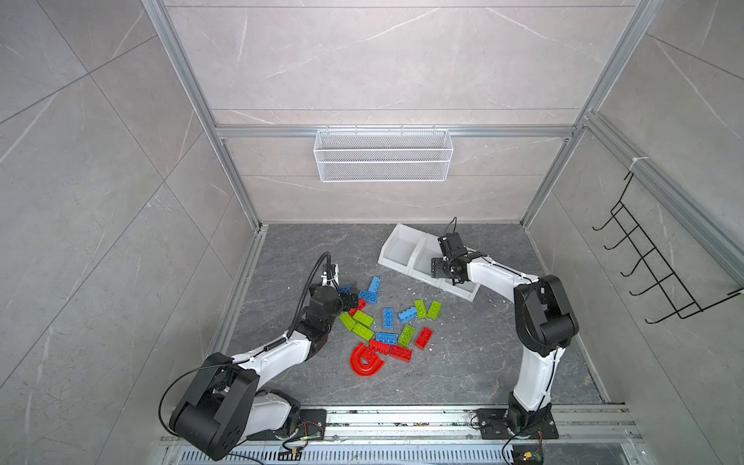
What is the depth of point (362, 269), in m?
1.08
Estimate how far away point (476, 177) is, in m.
1.10
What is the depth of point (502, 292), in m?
0.62
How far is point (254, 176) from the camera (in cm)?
108.7
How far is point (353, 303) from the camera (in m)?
0.82
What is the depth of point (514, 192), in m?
1.16
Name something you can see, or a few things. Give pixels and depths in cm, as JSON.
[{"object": "green brick", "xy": [404, 339], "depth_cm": 88.2}, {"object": "blue brick", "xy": [389, 324], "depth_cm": 92.1}, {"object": "green brick", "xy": [346, 319], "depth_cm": 94.1}, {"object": "green brick", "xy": [362, 331], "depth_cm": 90.5}, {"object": "red arch lego piece", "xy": [375, 362], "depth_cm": 84.8}, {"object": "blue brick upright", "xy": [374, 287], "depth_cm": 99.2}]
